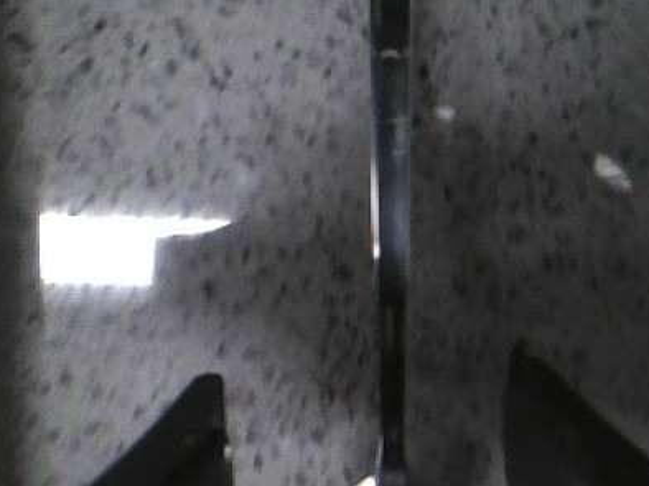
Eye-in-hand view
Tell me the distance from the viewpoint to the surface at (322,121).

It's roughly 14.2 cm from the lens.

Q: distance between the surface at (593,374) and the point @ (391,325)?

3.8 cm

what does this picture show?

a blurry view of a speckled grey surface split by a dark glossy strip, with a gripper's dark fingers at the bottom edge.

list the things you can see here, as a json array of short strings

["speckled grey surface", "dark shiny vertical strip", "bright white reflection", "two small pale spots", "two dark gripper fingers"]

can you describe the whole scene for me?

it's a dim, blurry close-up of a speckled grey surface with a dark, shiny strip running from top to bottom. there's a bright white glare on the left and a couple of small pale spots on the right. two dark gripper fingers poke in from the bottom.

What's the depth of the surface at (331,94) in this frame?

14.1 cm.

